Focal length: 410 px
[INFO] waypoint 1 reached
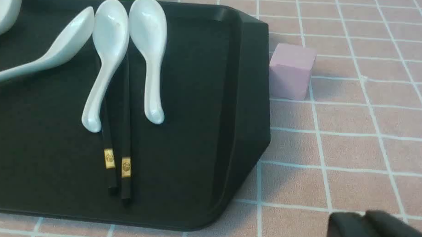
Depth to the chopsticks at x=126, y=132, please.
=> The chopsticks at x=126, y=132 sits about 333 millimetres away.
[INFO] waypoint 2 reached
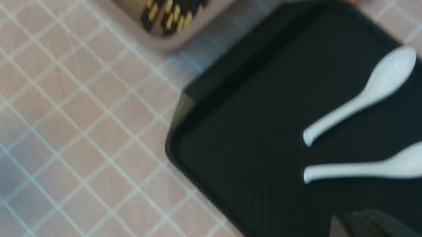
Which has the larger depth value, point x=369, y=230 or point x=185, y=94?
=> Probably point x=185, y=94.
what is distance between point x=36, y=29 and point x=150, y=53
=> Estimated: 150 millimetres.
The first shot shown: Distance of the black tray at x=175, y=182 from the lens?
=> Estimated at 299 millimetres.
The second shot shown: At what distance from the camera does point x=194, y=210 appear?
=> It's 464 millimetres away.
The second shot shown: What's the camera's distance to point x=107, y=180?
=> The camera is 472 millimetres from point x=107, y=180.
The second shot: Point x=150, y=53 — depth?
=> Depth: 520 millimetres.
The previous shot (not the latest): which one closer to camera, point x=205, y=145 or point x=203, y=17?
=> Point x=205, y=145 sits closer.
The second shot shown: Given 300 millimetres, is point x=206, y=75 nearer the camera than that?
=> No
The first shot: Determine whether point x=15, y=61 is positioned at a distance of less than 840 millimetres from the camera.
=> Yes
